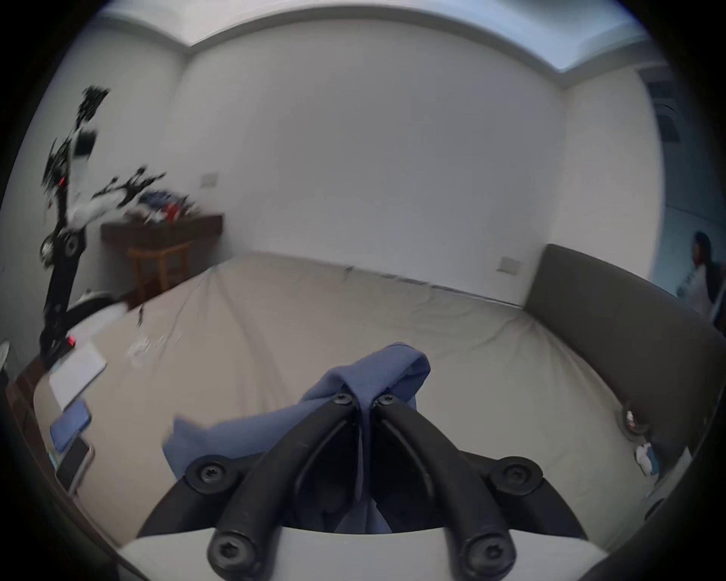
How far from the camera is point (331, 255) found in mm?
1301

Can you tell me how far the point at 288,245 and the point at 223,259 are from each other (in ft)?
1.86

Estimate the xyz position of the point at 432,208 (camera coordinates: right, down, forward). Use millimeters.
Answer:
(401, -485, 1152)

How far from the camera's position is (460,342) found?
0.75 meters

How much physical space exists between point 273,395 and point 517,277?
1.54m

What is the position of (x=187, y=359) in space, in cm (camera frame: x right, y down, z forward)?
(-44.2, 17.1, 40.6)

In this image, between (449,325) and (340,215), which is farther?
(340,215)

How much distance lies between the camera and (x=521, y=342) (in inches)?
31.88

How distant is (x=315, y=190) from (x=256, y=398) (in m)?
1.14

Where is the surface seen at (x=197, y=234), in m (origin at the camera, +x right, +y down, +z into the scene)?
(-1.030, -0.355, 1.056)

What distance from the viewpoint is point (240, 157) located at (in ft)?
3.60

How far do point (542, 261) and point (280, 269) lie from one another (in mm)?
1668

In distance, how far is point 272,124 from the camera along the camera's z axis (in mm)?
1012

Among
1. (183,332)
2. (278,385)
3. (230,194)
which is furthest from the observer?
(230,194)

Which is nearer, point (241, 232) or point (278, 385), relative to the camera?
point (278, 385)

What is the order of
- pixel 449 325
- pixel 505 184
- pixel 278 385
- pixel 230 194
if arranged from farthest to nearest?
1. pixel 230 194
2. pixel 505 184
3. pixel 449 325
4. pixel 278 385

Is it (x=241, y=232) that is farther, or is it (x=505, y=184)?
(x=241, y=232)

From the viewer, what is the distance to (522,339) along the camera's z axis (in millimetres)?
840

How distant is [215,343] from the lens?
492 mm

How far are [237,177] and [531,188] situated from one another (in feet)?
6.37

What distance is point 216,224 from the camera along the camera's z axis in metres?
1.20

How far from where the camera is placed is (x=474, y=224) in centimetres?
115.7

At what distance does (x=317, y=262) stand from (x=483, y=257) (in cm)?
105.5
